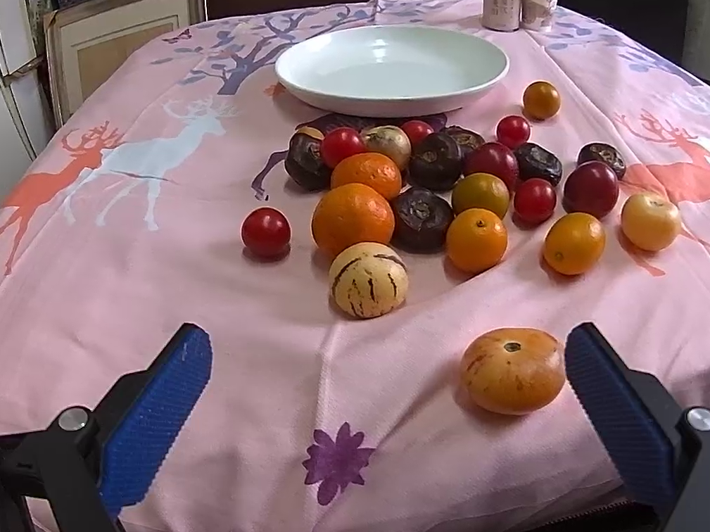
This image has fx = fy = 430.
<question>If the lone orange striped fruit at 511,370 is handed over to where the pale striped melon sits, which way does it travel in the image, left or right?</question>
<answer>Left</answer>
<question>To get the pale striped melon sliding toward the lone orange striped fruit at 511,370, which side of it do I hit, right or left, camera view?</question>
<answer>Left</answer>
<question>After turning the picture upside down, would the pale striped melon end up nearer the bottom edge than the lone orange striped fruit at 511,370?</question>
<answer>Yes</answer>
